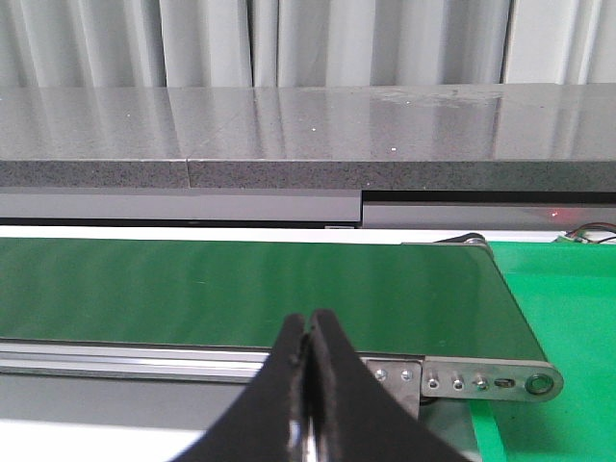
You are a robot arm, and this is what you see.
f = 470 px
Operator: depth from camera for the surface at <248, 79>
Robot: about 46.3 inches
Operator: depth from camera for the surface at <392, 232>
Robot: about 24.2 inches
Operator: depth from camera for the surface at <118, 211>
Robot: about 25.6 inches
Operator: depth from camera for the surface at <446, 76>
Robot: about 45.1 inches
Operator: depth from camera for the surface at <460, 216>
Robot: about 24.1 inches
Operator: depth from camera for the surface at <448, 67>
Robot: about 44.8 inches
